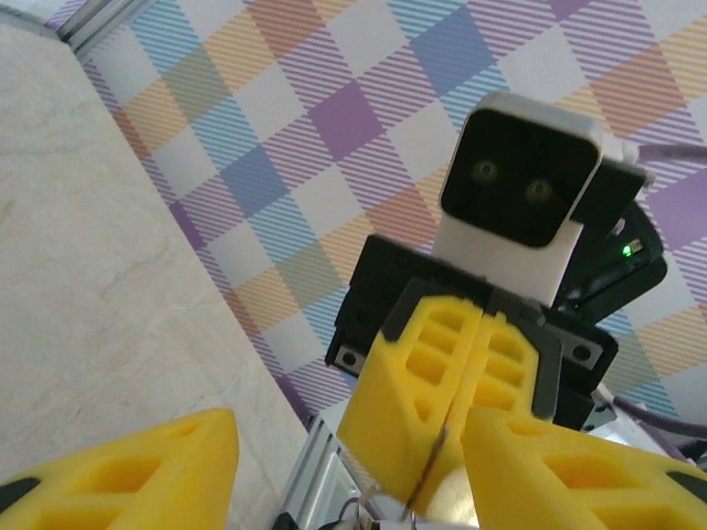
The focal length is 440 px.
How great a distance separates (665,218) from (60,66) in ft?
2.858

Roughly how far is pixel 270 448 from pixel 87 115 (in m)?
0.533

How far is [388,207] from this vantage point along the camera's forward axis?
26.27 inches

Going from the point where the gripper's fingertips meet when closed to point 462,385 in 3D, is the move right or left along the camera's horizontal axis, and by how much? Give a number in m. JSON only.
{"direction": "right", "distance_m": 0.029}

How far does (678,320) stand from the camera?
625mm

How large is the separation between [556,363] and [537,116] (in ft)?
0.246

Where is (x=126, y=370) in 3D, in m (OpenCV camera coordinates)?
(-0.235, 0.111, 0.458)

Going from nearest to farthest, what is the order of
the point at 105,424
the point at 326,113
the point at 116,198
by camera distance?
the point at 105,424 → the point at 116,198 → the point at 326,113

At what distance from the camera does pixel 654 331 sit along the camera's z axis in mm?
634

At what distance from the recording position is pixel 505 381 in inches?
4.80

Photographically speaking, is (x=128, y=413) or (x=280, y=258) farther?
(x=280, y=258)

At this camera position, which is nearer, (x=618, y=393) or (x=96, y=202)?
(x=96, y=202)

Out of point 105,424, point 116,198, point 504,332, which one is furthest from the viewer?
point 116,198

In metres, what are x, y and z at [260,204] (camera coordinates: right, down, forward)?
(-0.141, -0.100, 0.705)

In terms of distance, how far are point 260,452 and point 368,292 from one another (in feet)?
1.609

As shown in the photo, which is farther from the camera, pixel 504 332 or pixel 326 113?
pixel 326 113

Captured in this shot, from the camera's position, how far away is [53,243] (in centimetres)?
45.4

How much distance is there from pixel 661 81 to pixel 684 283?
0.280m

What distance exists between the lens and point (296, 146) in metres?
0.673

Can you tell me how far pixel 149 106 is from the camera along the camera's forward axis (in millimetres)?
704

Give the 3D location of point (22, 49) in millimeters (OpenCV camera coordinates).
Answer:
(-417, -280, 553)

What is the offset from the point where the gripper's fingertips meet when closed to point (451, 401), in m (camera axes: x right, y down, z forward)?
(0.025, -0.002, 0.015)

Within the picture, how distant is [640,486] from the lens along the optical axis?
6.0 cm

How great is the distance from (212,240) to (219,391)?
272mm

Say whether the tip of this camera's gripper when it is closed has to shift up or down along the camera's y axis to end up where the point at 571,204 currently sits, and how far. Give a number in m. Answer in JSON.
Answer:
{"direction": "up", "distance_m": 0.055}

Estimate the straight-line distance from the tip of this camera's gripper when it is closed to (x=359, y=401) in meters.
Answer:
0.026

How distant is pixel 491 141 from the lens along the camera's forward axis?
138 millimetres
